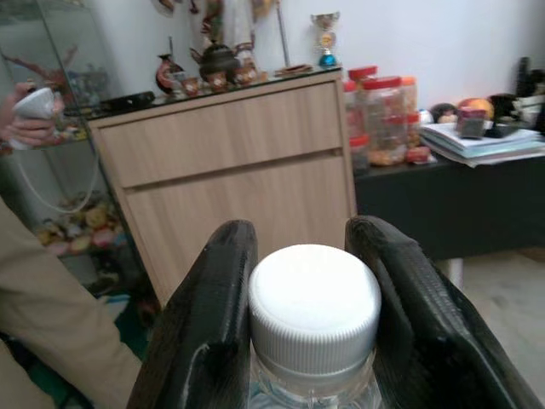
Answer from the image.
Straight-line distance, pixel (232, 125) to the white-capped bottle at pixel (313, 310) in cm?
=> Approximately 75.8 centimetres
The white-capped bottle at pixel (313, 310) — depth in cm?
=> Approximately 6.8 centimetres
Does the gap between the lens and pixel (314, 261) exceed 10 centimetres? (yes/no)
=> No
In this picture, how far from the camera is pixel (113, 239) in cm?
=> Approximately 117.6 centimetres
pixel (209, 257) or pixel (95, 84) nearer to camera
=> Pixel (209, 257)
